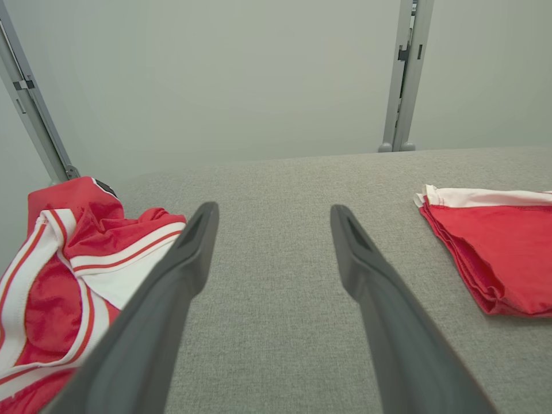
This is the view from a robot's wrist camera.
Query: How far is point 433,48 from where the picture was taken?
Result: 70.2 centimeters
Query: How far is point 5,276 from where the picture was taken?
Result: 18.6 centimeters
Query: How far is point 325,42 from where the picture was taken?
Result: 68.9 centimeters
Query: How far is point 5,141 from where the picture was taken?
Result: 57.8 centimeters
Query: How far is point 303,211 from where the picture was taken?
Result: 33.1 centimeters
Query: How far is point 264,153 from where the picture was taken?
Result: 84.5 centimeters
